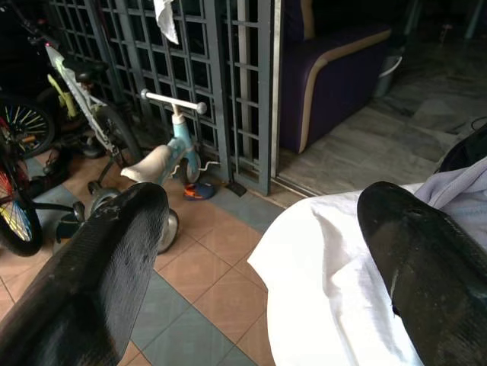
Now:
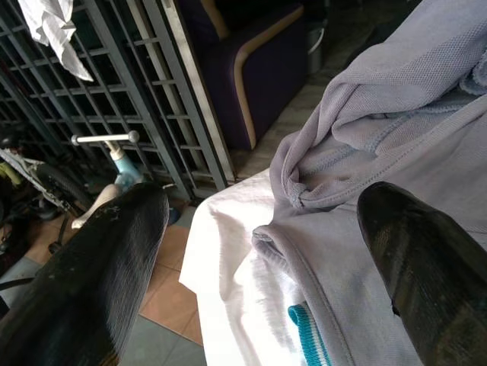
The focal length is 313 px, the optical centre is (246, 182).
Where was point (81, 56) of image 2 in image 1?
[175, 18]
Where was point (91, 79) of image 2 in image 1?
[177, 42]
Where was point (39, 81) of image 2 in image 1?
[124, 29]
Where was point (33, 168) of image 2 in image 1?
[95, 107]
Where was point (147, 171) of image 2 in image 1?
[196, 142]
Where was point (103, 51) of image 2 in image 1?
[199, 20]
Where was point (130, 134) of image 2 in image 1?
[199, 105]
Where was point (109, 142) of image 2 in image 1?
[175, 105]
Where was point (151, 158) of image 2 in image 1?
[206, 133]
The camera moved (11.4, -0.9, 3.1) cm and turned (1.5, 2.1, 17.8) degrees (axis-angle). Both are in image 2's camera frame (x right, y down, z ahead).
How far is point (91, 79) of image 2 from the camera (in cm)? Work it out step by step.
Same point in image 1: (177, 42)
Lens distortion: small
Corrected for the turn = (177, 42) rotated by (-1.5, -2.1, -17.8) degrees = (127, 80)
Parallax in x = 127 - 91 = 36 px
Pixels from centre = 127 - 246 = -119 px
Depth = (focal length × move right - pixels from centre × move ahead) / parallax = (313 × 11.4 - (-119) × 3.1) / 36 = (3568.2 - (-368.9)) / 36 = 3937.1 / 36 = 109.4 cm
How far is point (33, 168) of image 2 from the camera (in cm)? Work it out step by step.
Same point in image 1: (95, 107)
Lens distortion: small
Corrected for the turn = (95, 107) rotated by (-1.5, -2.1, -17.8) degrees = (67, 166)
Parallax in x = 67 - 33 = 34 px
Pixels from centre = 67 - 246 = -179 px
Depth = (focal length × move right - pixels from centre × move ahead) / parallax = (313 × 11.4 - (-179) × 3.1) / 34 = (3568.2 - (-554.9)) / 34 = 4123.1 / 34 = 121.3 cm
